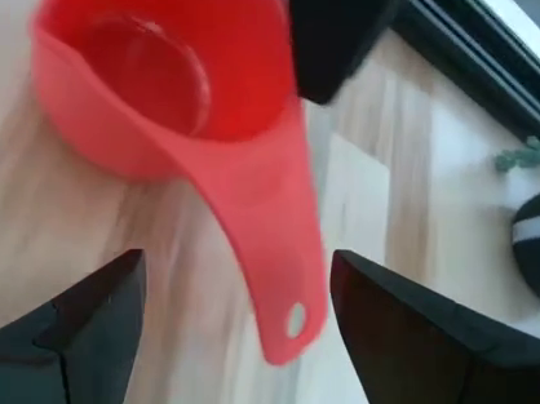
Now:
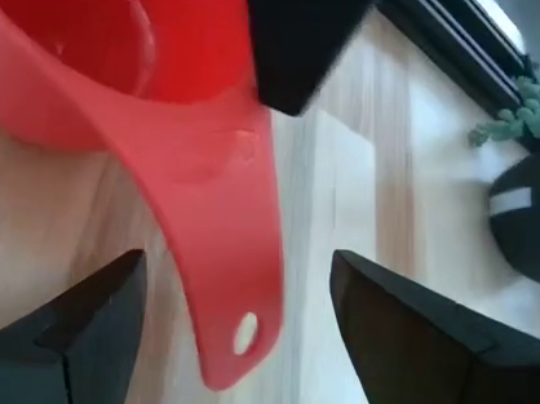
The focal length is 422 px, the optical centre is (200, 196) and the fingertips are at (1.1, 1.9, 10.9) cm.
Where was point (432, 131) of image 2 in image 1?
[454, 156]
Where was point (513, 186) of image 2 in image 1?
[535, 214]
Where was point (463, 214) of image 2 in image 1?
[485, 241]
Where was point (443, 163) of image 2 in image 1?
[465, 188]
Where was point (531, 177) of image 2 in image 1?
out of view
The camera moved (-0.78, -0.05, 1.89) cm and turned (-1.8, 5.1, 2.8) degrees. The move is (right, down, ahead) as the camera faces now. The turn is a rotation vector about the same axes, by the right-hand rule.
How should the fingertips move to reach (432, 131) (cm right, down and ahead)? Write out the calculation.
Same point in image 1: (454, 156)
Lens distortion: small
Corrected for the turn = (454, 156) rotated by (1.8, -5.1, -2.8) degrees = (404, 134)
Shift in x = 404 - 432 = -28 px
Pixels from centre = 404 - 200 = 204 px
Depth = (focal length * move right - pixels from centre * move ahead) / shift = (422 * (-0.78) - 204 * 1.89) / (-28) = (-329.16 - 385.56) / (-28) = -714.72 / (-28) = 25.5 cm
Right of the camera = (x - centre x) * depth / focal length = (432 - 200) * 25.5 / 422 = 14.0 cm
Down from the camera = (y - centre y) * depth / focal length = (131 - 196) * 25.5 / 422 = -3.9 cm
From the fingertips = (right, down, depth) - fingertips = (14.0, -3.9, 25.5) - (1.1, 1.9, 10.9) = (12.9, -5.8, 14.6) cm
Between the fingers? no
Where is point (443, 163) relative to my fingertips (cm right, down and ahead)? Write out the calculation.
Same point in image 1: (465, 188)
Lens distortion: small
Corrected for the turn = (465, 188) rotated by (1.8, -5.1, -2.8) degrees = (415, 164)
Shift in x = 415 - 443 = -28 px
Pixels from centre = 415 - 200 = 215 px
Depth = (focal length * move right - pixels from centre * move ahead) / shift = (422 * (-0.78) - 215 * 1.89) / (-28) = (-329.16 - 406.35) / (-28) = -735.51 / (-28) = 26.3 cm
Right of the camera ~ 15.4 cm
Down from the camera ~ -2.1 cm
From the fingertips = (right, down, depth) - fingertips = (15.4, -2.1, 26.3) - (1.1, 1.9, 10.9) = (14.3, -4.0, 15.4) cm
Between the fingers? no
